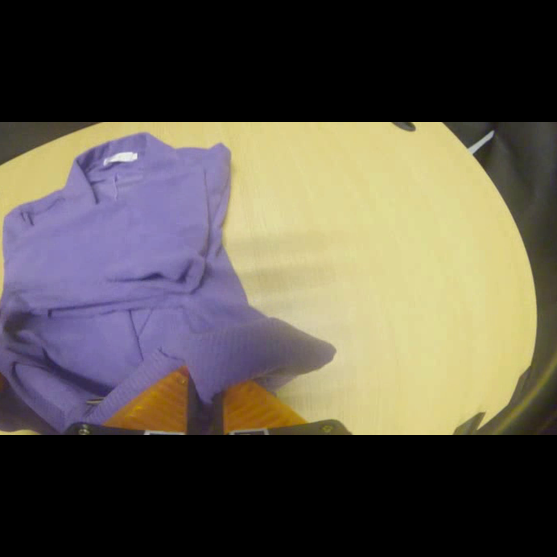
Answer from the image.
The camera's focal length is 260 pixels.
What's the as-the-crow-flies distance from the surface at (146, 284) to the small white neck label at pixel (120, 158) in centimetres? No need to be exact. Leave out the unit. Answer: 24
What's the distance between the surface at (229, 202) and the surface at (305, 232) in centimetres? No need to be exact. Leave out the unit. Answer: 10
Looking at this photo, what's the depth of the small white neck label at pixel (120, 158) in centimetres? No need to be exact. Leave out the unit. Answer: 28
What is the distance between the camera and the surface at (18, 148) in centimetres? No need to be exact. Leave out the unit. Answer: 28
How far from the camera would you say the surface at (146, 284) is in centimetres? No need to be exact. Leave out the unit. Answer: 22
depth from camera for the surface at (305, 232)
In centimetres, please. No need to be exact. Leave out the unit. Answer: 28
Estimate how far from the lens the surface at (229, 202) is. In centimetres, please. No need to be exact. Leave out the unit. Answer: 29
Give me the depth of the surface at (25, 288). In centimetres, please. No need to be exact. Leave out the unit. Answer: 19
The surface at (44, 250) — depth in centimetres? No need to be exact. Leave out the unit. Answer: 21
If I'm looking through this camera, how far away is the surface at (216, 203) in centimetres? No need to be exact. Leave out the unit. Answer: 25
